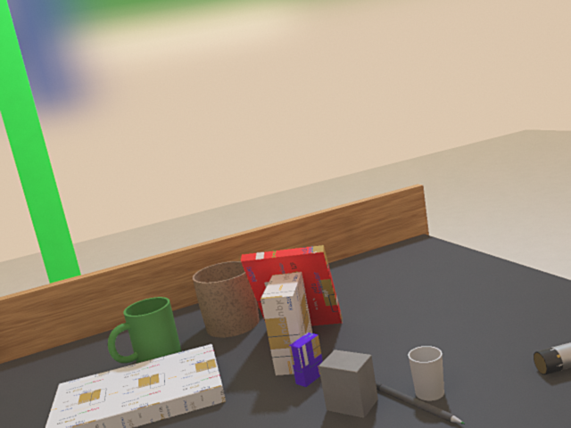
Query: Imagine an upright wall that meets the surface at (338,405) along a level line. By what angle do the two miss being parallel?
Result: 0 deg
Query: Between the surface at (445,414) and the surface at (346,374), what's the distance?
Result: 108 mm
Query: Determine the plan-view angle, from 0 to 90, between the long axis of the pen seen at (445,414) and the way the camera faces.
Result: 36 deg
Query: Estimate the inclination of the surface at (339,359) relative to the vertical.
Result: 90 deg
